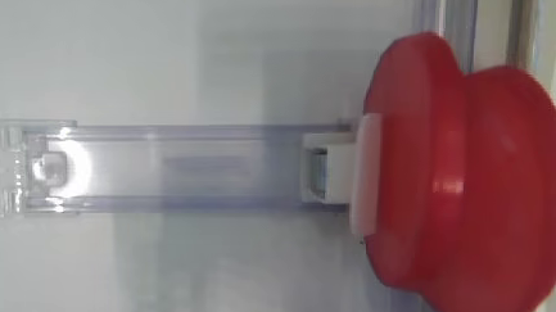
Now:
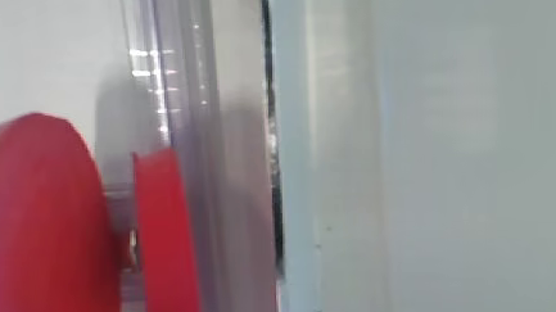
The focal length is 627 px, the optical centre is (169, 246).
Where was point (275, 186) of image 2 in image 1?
hidden
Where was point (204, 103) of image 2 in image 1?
hidden
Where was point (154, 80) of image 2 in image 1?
hidden
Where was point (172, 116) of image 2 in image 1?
hidden
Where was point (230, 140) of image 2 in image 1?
hidden
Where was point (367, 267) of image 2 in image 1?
hidden
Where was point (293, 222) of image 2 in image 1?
hidden
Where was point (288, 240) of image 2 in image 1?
hidden
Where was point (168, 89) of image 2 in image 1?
hidden
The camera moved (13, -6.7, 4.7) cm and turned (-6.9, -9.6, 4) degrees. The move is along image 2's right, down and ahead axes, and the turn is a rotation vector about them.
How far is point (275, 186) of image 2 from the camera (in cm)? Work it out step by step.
Same point in image 1: hidden, so can't triangulate
Estimated depth ≈ 16.8 cm
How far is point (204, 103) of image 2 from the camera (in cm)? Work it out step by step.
Same point in image 1: hidden, so can't triangulate
Estimated depth ≈ 16.4 cm
